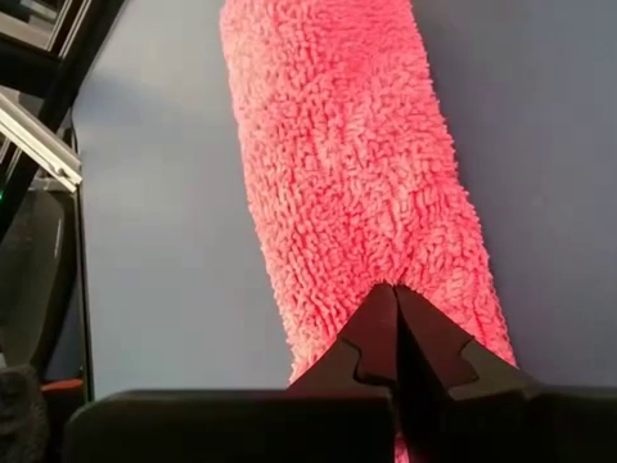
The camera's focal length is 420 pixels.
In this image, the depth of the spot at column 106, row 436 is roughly 3.6 cm.
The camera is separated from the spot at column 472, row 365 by 6.2 cm.
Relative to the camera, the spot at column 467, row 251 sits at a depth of 11.8 cm.
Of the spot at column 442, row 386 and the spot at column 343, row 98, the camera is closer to the spot at column 442, row 386.
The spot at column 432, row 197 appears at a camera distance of 12.1 cm.
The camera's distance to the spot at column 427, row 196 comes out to 12.1 cm.
